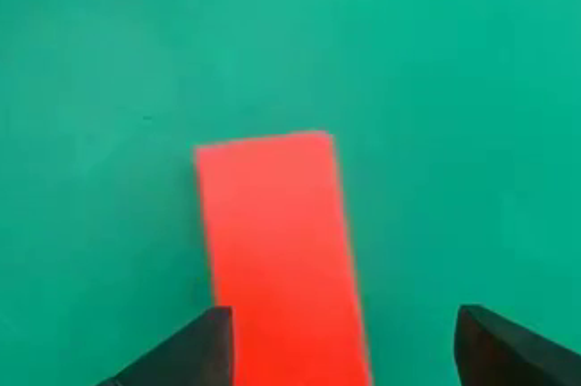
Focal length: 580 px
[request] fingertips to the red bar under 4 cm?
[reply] Yep.
